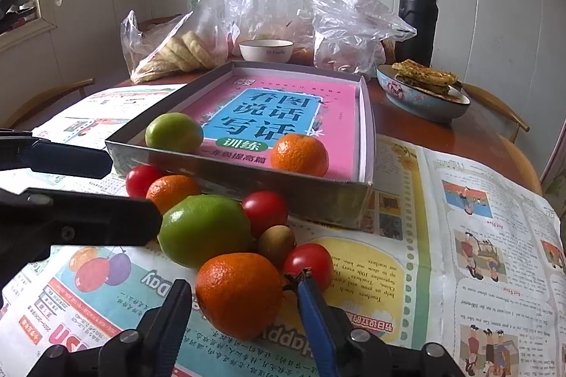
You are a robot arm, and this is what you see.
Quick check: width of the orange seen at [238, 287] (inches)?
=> 1.6 in
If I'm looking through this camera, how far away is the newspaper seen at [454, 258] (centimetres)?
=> 15.3 cm
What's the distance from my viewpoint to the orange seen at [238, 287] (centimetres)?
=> 10.8 cm
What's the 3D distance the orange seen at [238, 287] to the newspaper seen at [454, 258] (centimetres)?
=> 16.9 cm
